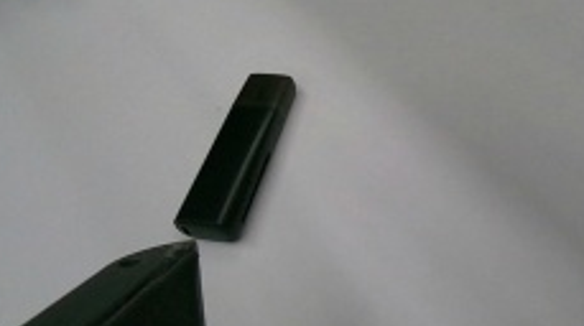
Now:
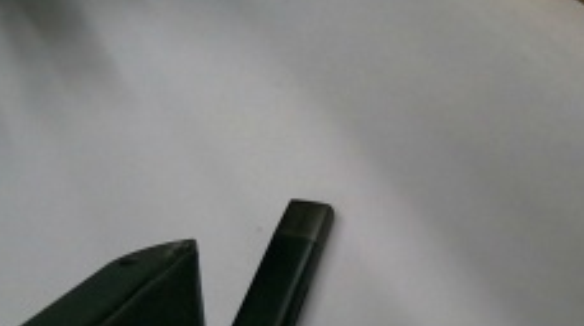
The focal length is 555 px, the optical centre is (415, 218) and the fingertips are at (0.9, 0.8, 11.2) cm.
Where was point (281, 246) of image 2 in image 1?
[240, 116]
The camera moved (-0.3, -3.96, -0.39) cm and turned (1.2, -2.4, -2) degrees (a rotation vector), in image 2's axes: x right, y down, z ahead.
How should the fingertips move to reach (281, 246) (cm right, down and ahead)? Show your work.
Match in image 1: (240, 116)
Lens distortion: small
Without the rotation = (240, 116) rotated by (-1.2, 2.4, 2) degrees = (269, 124)
Parallax in y = 124 - 246 = -122 px
Pixels from centre = 124 - 218 = -94 px
Depth = (focal length × move down - pixels from centre × move ahead) / parallax = (555 × (-3.96) - (-94) × (-0.39)) / (-122) = (-2197.8 - 36.66) / (-122) = -2234.46 / (-122) = 18.3 cm
Right of the camera = (x - centre x) × depth / focal length = (281 - 415) × 18.3 / 555 = -4.4 cm
Down from the camera = (y - centre y) × depth / focal length = (246 - 218) × 18.3 / 555 = 0.9 cm
Offset = (right, down, depth) - fingertips = (-4.4, 0.9, 18.3) - (0.9, 0.8, 11.2) = (-5.3, 0.1, 7.1) cm
Would the fingertips close on that exact spot? no
